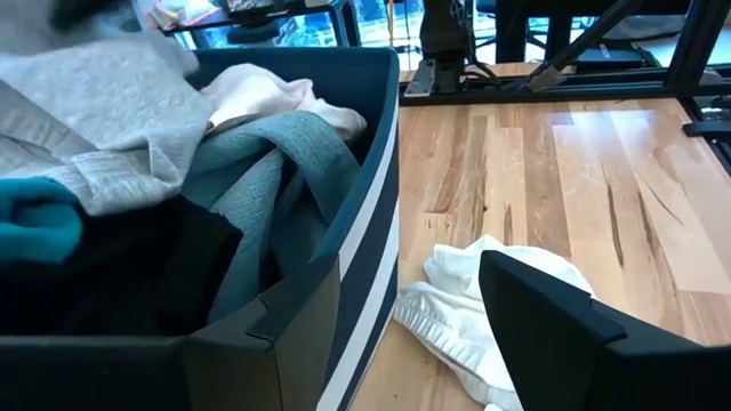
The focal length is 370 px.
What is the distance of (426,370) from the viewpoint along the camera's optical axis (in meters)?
0.374

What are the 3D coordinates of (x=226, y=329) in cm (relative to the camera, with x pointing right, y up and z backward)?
(-2.4, -2.1, -6.3)

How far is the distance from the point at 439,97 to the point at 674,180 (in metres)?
0.475

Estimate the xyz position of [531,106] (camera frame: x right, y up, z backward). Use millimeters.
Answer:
(361, 228, -815)

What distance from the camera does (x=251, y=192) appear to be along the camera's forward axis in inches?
7.41

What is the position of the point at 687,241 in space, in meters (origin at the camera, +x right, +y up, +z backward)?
(0.401, -0.040, -0.460)

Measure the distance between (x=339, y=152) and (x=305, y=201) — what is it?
0.036m

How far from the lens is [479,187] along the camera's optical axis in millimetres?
606

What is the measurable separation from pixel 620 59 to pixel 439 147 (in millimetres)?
555

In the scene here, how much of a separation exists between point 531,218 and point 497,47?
2.851 ft

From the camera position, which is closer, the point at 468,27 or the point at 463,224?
the point at 463,224

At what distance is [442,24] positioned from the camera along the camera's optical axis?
30.60 inches

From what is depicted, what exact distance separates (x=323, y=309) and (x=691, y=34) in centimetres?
88.6

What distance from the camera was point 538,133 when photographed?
72.4 centimetres

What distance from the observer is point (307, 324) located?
0.075 m

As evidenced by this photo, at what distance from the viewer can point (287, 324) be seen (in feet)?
0.215

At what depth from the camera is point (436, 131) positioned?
775mm

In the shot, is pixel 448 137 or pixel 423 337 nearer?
pixel 423 337

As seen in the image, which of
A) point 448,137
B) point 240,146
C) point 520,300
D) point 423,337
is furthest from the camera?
point 448,137

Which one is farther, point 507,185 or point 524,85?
point 524,85

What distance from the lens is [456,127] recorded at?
2.568ft

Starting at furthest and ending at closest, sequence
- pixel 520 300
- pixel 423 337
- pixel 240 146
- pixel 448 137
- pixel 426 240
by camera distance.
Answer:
pixel 448 137
pixel 426 240
pixel 423 337
pixel 240 146
pixel 520 300

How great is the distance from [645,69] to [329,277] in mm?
1012
